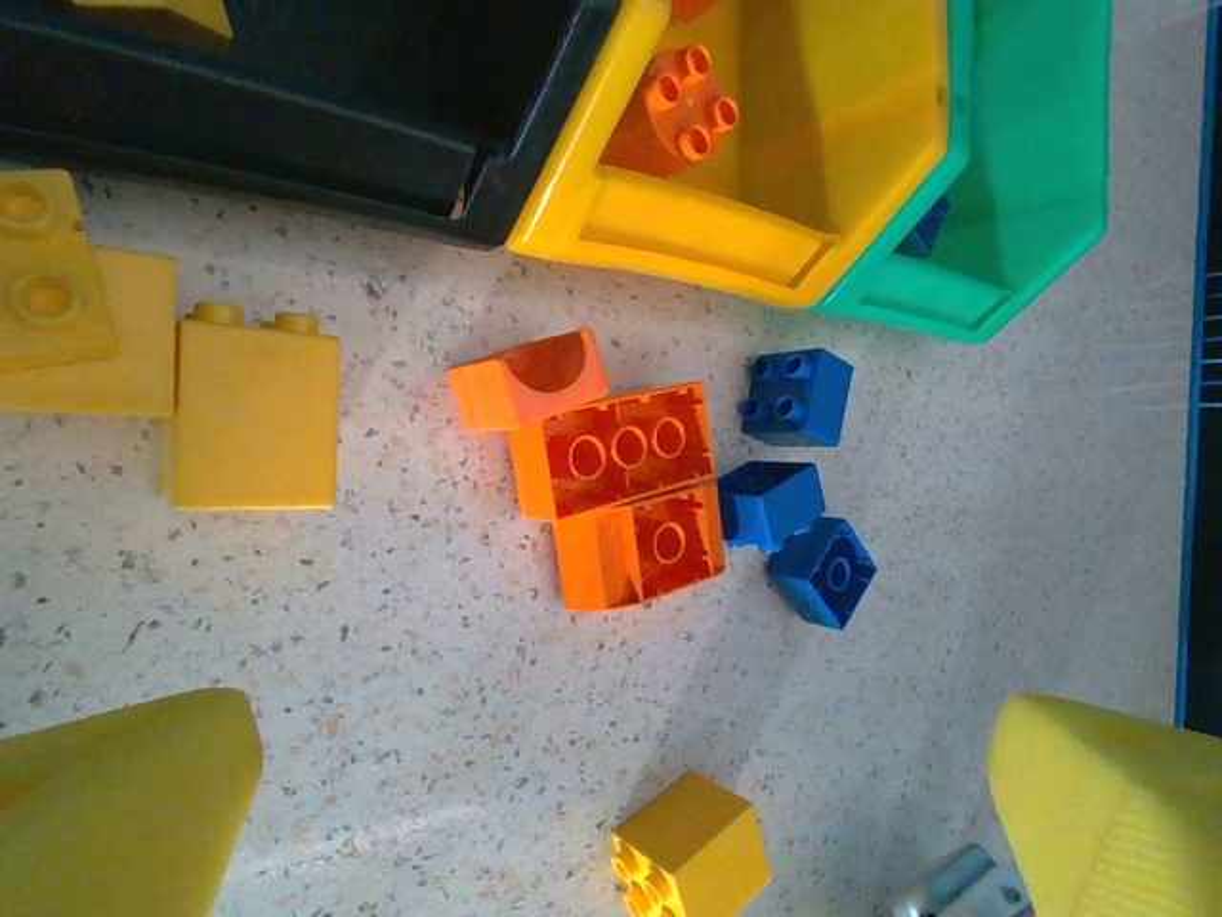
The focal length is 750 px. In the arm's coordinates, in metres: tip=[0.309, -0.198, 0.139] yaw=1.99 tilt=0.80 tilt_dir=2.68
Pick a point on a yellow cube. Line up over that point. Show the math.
Yellow cube: pixel (252, 444)
Going straight down, the gripper lands at: (320, 590)
Offset right in the image ≈ -0.023 m
Offset up in the image ≈ 0.037 m
Image right, in the arm's axes = (cos(yaw), sin(yaw)) = (cos(1.99), sin(1.99)) = (-0.407, 0.913)
Image up, in the arm's axes = (-sin(yaw), cos(yaw)) = (-0.913, -0.407)
Move = offset right * image right + offset up * image up = -0.023 * (-0.407, 0.913) + 0.037 * (-0.913, -0.407) = (-0.024, -0.036) m
New position = tip + move = (0.309, -0.198) + (-0.024, -0.036) = (0.285, -0.234) m
Length of the move = sqrt((-0.024)^2 + (-0.036)^2) = 0.043 m
Lined up before moving (within 0.02 m)? 0.043 >= 0.02, so no
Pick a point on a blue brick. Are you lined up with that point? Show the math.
Blue brick: pixel (821, 572)
Going straight down, the gripper lands at: (320, 590)
Offset right in the image ≈ 0.179 m
Offset up in the image ≈ -0.008 m (as if seen from straight overhead; perspective puts the point's pixel above the landing spot)
Image right, in the arm's axes = (cos(yaw), sin(yaw)) = (cos(1.99), sin(1.99)) = (-0.407, 0.913)
Image up, in the arm's axes = (-sin(yaw), cos(yaw)) = (-0.913, -0.407)
Move = offset right * image right + offset up * image up = 0.179 * (-0.407, 0.913) + (-0.008) * (-0.913, -0.407) = (-0.066, 0.167) m
New position = tip + move = (0.309, -0.198) + (-0.066, 0.167) = (0.243, -0.031) m
Length of the move = sqrt((-0.066)^2 + 0.167^2) = 0.180 m
Lined up (within 0.02 m)? 0.180 >= 0.02, so no
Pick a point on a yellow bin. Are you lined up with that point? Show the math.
Yellow bin: pixel (837, 81)
Going straight down, the gripper lands at: (320, 590)
Offset right in the image ≈ 0.145 m
Offset up in the image ≈ 0.158 m
Image right, in the arm's axes = (cos(yaw), sin(yaw)) = (cos(1.99), sin(1.99)) = (-0.407, 0.913)
Image up, in the arm's axes = (-sin(yaw), cos(yaw)) = (-0.913, -0.407)
Move = offset right * image right + offset up * image up = 0.145 * (-0.407, 0.913) + 0.158 * (-0.913, -0.407) = (-0.203, 0.068) m
New position = tip + move = (0.309, -0.198) + (-0.203, 0.068) = (0.106, -0.130) m
Length of the move = sqrt((-0.203)^2 + 0.068^2) = 0.214 m
Lined up (within 0.02 m)? 0.214 >= 0.02, so no
